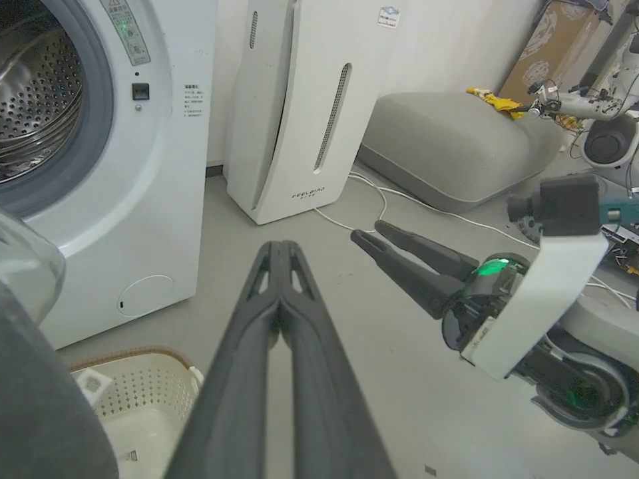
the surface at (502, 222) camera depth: 146.7 cm
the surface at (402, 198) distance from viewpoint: 143.3 cm
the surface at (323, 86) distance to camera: 79.7 cm
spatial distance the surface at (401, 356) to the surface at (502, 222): 96.3 cm
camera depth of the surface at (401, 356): 79.4 cm
